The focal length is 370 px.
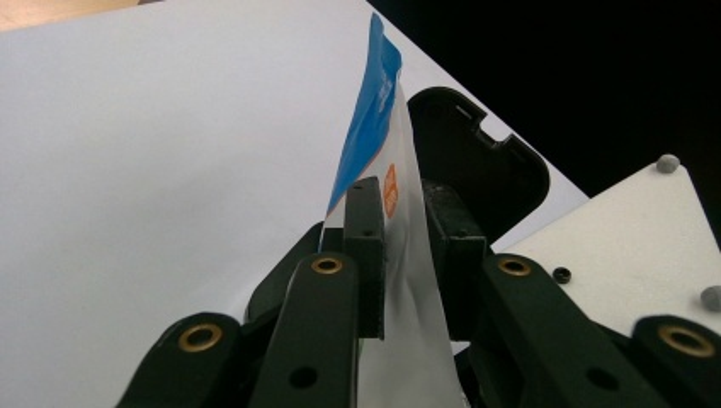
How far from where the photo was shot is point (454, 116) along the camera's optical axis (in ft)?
0.523

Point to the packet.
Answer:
(374, 109)

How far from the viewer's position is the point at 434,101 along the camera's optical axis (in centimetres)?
16.0

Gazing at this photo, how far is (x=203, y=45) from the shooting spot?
33.4 cm

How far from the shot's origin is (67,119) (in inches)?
9.87

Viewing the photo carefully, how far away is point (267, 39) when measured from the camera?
14.62 inches

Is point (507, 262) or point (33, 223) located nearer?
point (507, 262)

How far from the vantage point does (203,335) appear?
0.201ft

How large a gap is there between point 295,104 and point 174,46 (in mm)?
114

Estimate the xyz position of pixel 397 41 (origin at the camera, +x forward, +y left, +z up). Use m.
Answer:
(0.458, -0.045, 0.202)

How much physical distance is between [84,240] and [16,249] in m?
0.030

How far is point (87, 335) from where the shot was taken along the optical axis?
19.5cm

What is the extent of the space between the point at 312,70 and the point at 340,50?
0.058 meters

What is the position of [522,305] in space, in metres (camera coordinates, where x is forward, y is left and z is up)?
(0.063, -0.028, -0.017)

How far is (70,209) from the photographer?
223 mm

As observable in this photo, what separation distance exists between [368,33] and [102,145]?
1.042ft

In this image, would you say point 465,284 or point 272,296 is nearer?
point 465,284

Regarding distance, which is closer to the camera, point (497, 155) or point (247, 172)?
point (497, 155)
